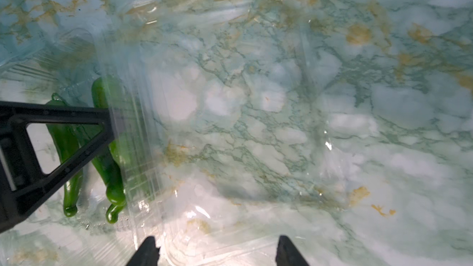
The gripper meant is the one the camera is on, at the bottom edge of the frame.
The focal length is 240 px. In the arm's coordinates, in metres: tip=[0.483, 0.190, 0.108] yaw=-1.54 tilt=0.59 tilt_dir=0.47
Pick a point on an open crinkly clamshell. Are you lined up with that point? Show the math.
Open crinkly clamshell: at (138, 126)
Going straight down, the gripper lands at: (242, 192)
Gap right in the image ~ -0.092 m
Gap up in the image ~ 0.047 m
Image right, in the arm's axes = (cos(yaw), sin(yaw)) = (cos(-1.54), sin(-1.54)) = (0.031, -1.000)
Image up, in the arm's axes = (-sin(yaw), cos(yaw)) = (1.000, 0.031)
Move = gap right * image right + gap up * image up = -0.092 * (0.031, -1.000) + 0.047 * (1.000, 0.031) = (0.044, 0.093) m
Goal = tip + move = (0.483, 0.190) + (0.044, 0.093) = (0.527, 0.283) m
Distance to move = sqrt(0.044**2 + 0.093**2) = 0.103 m
Lined up (within 0.02 m)? 0.103 >= 0.02, so no
